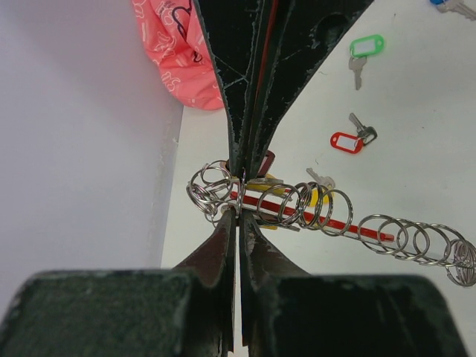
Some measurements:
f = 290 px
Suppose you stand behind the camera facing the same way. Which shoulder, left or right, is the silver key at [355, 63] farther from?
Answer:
Left
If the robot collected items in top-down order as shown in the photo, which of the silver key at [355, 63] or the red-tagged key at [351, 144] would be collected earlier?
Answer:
The silver key
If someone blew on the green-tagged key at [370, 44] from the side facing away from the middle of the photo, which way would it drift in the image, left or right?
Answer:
Left
